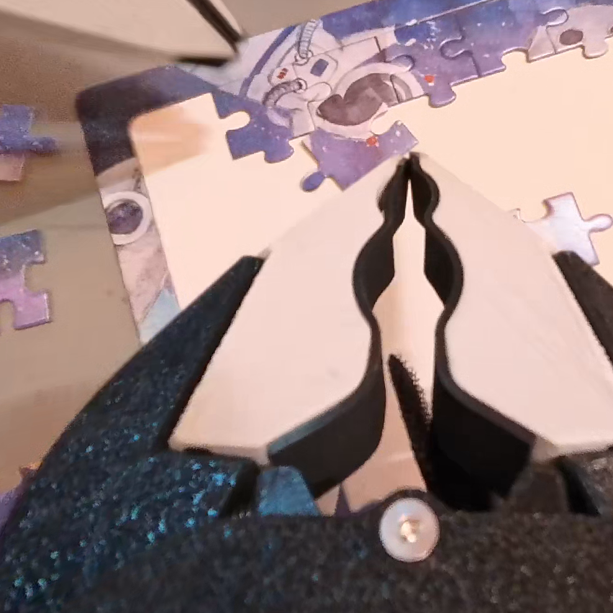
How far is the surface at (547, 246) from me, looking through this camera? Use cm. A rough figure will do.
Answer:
9
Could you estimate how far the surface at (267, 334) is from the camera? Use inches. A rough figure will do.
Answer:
3
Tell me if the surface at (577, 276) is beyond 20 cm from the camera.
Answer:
No.
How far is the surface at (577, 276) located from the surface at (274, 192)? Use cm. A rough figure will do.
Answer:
12
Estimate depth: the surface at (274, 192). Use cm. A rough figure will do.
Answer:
18
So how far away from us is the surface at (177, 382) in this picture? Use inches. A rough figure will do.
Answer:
3
